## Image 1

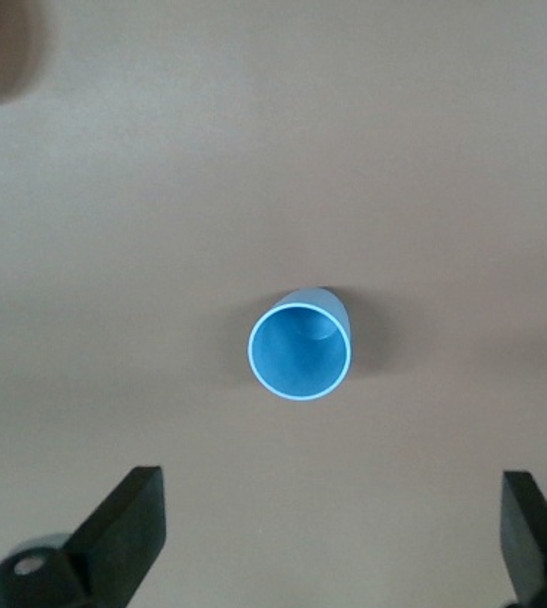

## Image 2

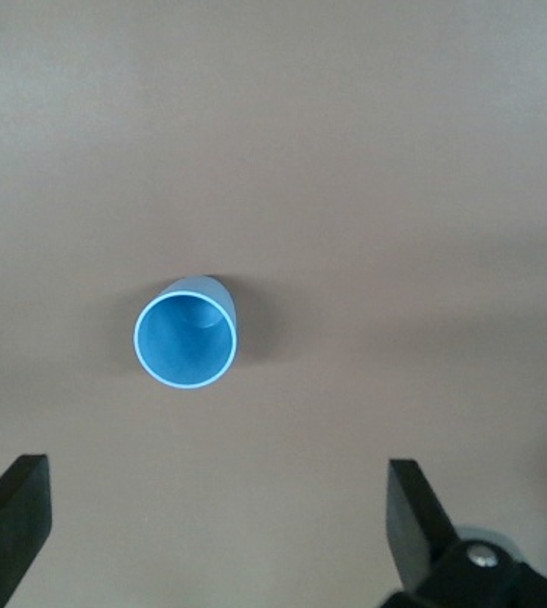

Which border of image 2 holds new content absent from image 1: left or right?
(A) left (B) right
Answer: (B) right
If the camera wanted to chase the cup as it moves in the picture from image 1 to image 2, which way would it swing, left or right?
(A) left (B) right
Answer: (A) left
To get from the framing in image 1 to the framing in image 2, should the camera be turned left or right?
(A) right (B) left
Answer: (A) right
